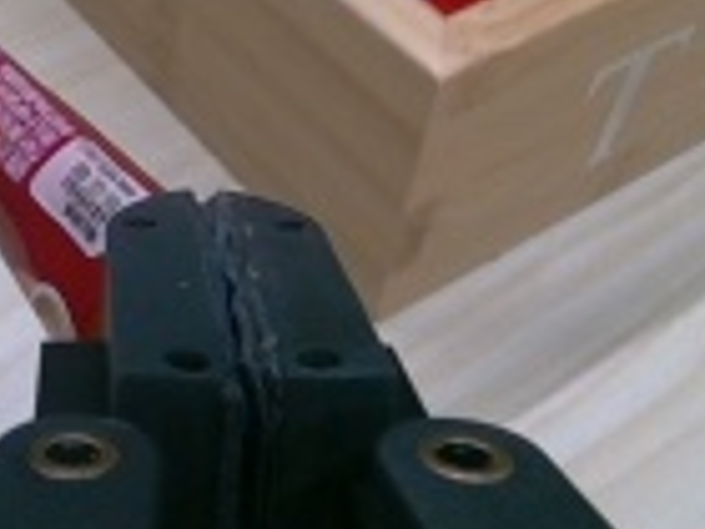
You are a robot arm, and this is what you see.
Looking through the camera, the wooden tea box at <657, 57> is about 0.255 metres away.
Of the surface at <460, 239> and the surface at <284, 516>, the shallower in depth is the surface at <284, 516>.
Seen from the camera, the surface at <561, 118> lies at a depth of 0.246 metres.
